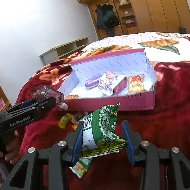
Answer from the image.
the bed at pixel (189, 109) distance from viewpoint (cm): 13.0
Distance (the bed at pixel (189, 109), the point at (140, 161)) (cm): 15.5
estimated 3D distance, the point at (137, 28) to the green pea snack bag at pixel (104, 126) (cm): 307.1
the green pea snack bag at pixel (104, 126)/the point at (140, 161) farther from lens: green pea snack bag at pixel (104, 126)
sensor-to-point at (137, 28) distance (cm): 229.3
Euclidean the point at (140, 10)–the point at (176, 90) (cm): 288.1
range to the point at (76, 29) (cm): 235.0
